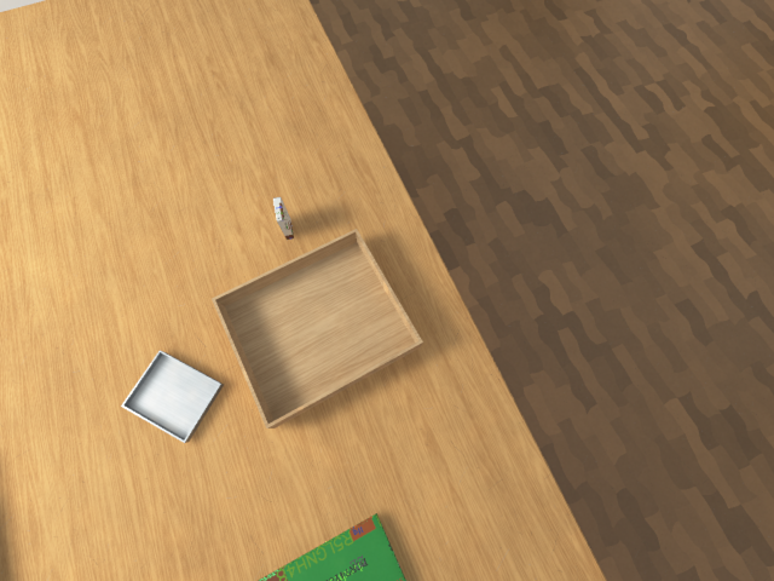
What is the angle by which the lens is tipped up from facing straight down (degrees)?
19
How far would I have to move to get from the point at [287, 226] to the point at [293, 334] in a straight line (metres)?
0.133
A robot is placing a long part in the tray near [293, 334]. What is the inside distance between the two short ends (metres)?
0.183
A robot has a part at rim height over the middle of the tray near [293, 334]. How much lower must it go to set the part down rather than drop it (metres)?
0.028
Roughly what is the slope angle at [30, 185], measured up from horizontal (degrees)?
0
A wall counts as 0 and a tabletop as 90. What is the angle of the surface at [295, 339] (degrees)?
90
